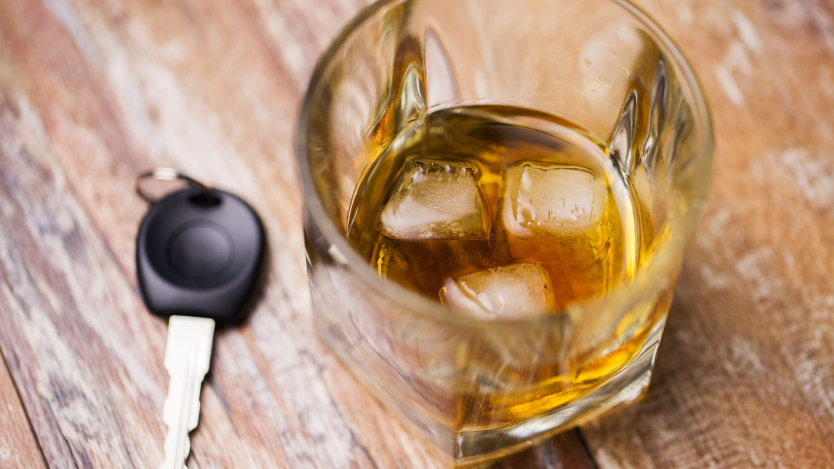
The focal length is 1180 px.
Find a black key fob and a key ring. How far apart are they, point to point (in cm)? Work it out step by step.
Black key fob: at (199, 255), depth ≈ 30.0 cm
Key ring: at (168, 178), depth ≈ 30.0 cm
Difference in the image plane ≈ 2.1 cm
Depth difference = 30.0 - 30.0 = 0.0 cm
Distance = √(difference in the image plane² + depth difference²) = √(2.1² + 0.0²) = 2.1 cm
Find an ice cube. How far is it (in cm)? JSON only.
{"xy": [501, 292], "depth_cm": 26.5}
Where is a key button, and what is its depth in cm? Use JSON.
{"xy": [200, 249], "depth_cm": 30.1}
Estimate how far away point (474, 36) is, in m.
0.286
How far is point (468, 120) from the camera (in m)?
0.293
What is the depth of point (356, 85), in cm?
26.3
